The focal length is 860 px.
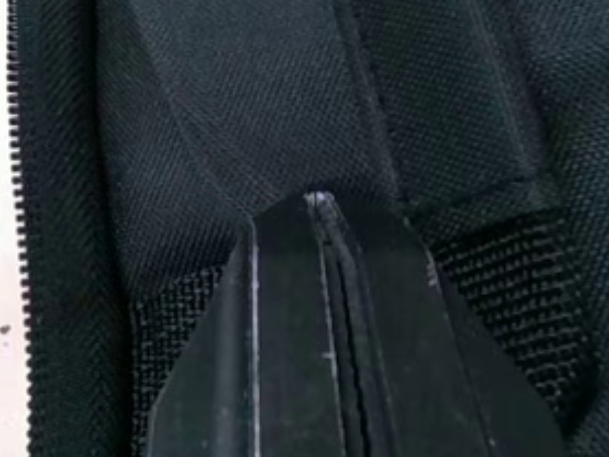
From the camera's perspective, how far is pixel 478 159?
97mm

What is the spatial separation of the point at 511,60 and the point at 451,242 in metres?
0.023

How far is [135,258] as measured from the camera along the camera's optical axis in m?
0.105

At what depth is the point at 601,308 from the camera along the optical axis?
3.69 inches

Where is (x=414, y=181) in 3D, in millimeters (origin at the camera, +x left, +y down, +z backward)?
(-12, -5, -97)

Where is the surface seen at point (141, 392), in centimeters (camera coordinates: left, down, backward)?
(1.9, 1.9, -10.1)

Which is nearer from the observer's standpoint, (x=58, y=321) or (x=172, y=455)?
(x=172, y=455)

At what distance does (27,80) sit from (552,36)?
6.6 centimetres

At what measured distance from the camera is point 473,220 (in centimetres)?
9.5

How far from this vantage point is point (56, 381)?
0.100 m

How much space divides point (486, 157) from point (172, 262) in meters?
0.038

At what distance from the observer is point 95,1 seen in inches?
4.61

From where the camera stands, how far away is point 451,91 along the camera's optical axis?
0.327 feet

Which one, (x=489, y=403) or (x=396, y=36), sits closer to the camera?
(x=489, y=403)

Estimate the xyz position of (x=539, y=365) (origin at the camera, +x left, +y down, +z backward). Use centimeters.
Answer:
(-2.4, 1.4, -9.2)

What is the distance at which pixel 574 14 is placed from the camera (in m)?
0.104

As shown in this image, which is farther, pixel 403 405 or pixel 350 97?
pixel 350 97

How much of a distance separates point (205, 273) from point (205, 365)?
33mm

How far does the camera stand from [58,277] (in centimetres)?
10.3

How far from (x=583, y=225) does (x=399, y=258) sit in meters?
0.028

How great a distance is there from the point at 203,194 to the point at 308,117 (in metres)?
0.016
